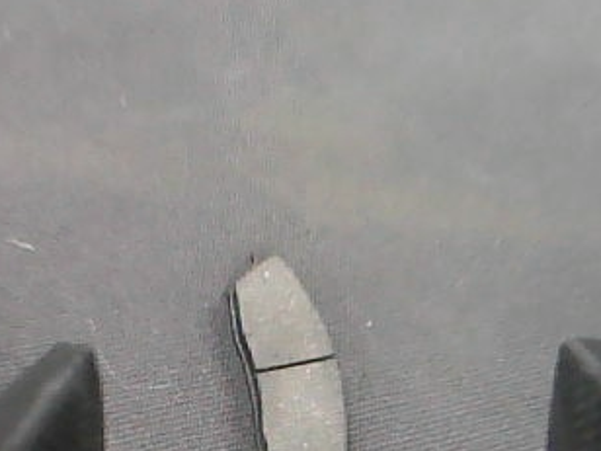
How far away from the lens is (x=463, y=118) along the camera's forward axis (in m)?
0.476

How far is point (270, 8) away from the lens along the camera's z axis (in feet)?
1.614

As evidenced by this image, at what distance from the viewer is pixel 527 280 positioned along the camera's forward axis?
0.432m

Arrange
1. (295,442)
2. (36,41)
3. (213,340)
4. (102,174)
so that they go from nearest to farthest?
(295,442), (213,340), (102,174), (36,41)

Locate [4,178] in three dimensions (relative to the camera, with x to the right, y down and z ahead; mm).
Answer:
(-125, -20, 411)

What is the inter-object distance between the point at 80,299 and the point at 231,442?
82mm

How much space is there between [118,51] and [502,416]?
0.242 meters

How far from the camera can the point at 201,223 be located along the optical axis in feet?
1.367

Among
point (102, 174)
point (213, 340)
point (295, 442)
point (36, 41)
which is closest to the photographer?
point (295, 442)

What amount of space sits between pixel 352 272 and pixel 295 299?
0.121 ft

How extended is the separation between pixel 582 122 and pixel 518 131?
0.038 metres

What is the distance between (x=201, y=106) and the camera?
1.476 ft

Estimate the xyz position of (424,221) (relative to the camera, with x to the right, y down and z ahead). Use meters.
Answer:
(0.057, -0.002, 0.439)

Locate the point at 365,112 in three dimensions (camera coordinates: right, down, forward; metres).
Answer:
(0.032, -0.055, 0.467)

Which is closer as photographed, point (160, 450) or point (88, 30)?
point (160, 450)

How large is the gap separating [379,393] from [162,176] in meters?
0.133

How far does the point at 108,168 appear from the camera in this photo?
422 millimetres

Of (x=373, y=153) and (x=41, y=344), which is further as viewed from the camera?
(x=373, y=153)

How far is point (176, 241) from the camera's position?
0.410 m

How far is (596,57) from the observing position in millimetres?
518

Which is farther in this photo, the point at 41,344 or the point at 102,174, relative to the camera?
the point at 102,174

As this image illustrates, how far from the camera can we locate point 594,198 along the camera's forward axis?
1.523 ft
